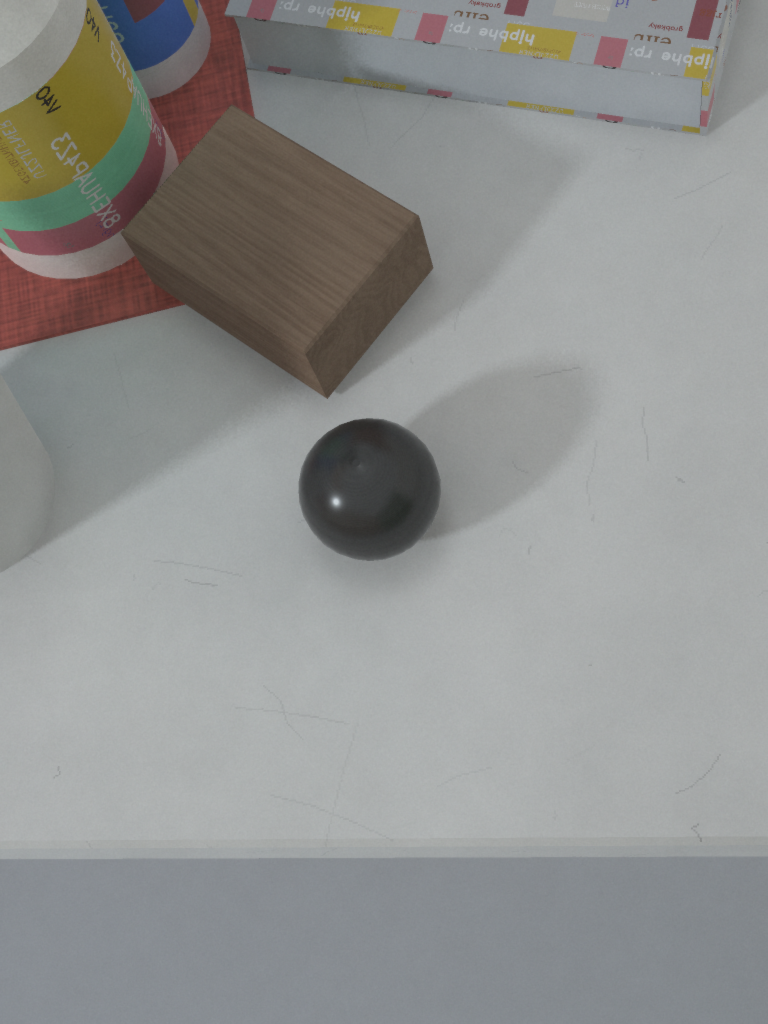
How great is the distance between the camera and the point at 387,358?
0.443 meters

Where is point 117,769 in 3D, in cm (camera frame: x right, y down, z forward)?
(-7.5, 7.3, 41.3)

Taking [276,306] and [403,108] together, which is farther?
[403,108]

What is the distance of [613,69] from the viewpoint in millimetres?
436

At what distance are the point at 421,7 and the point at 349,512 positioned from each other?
16.9 cm

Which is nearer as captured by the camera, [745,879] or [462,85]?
[462,85]

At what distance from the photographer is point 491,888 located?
1.056 meters

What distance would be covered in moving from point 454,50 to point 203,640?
196 millimetres

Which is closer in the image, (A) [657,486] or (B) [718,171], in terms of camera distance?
(A) [657,486]

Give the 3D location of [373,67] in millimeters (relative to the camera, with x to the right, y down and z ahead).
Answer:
(-3, -143, 471)

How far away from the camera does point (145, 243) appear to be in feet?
1.416

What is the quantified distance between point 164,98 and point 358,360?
12.3 cm

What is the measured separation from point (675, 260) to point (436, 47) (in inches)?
3.91

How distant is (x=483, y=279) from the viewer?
44.7 centimetres

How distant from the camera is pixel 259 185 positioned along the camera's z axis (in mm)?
432

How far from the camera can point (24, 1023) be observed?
1.080m

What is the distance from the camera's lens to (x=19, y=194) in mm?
424
